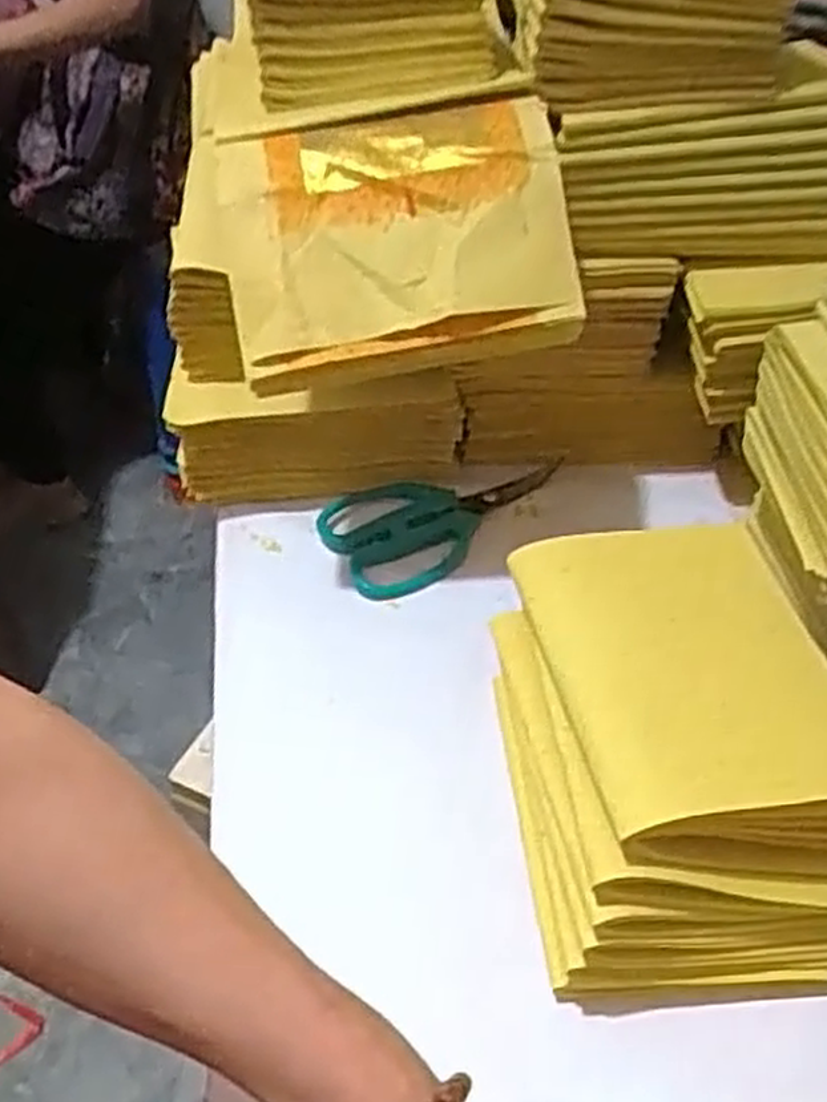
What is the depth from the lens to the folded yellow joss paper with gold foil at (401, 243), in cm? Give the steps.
Opposite edges: (226, 271), (567, 212)
Real size parallel to the image plane: about 16.4 cm
Size in the image = sqrt((567 - 226)^2 + (271 - 212)^2) = 346 px
Focal length: about 1040 px
Distance from the camera = focal length * real size / size in the image = 1040 * 16.4 / 346 = 49.3 cm
